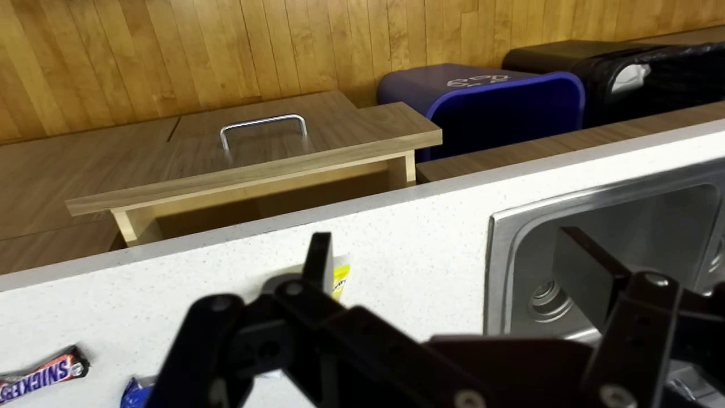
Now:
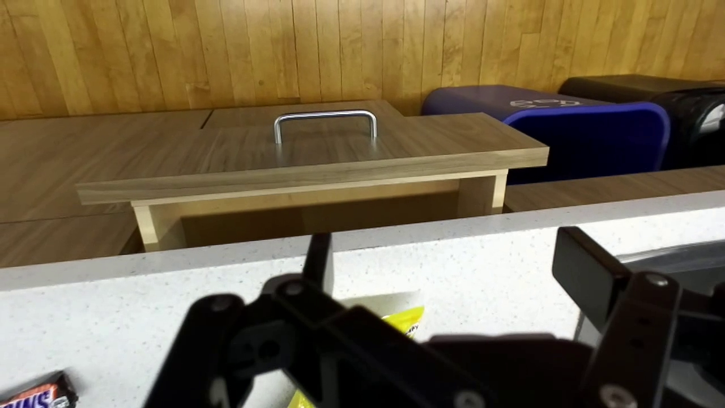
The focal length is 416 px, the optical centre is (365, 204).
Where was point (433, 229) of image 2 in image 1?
[354, 205]
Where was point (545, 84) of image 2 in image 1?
[489, 58]
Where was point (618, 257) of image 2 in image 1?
[508, 210]
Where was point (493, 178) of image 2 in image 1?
[404, 158]
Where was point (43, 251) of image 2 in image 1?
[46, 257]
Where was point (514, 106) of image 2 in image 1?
[450, 86]
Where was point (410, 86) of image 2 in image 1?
[363, 74]
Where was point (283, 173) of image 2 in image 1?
[228, 173]
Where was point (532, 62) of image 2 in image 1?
[473, 38]
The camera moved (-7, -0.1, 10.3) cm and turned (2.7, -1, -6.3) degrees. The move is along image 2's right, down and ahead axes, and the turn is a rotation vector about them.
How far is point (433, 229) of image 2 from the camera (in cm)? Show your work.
Same point in image 1: (354, 205)
Lens distortion: small
Without the rotation = (354, 205) rotated by (-2.7, 1, 6.3) degrees = (360, 224)
Parallax in x = 360 - 433 = -73 px
Pixels from centre = 360 - 365 = -5 px
Depth = (focal length × move right - pixels from centre × move ahead) / parallax = (416 × (-7) - (-5) × 10.3) / (-73) = (-2912 - (-51.5)) / (-73) = -2860.5 / (-73) = 39.2 cm
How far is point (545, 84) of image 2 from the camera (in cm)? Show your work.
Same point in image 1: (489, 58)
Lens distortion: small
Without the rotation = (489, 58) rotated by (-2.7, 1, 6.3) degrees = (509, 94)
Parallax in x = 509 - 545 = -36 px
Pixels from centre = 509 - 365 = 144 px
Depth = (focal length × move right - pixels from centre × move ahead) / parallax = (416 × (-7) - 144 × 10.3) / (-36) = (-2912 - 1483.2) / (-36) = -4395.2 / (-36) = 122.1 cm
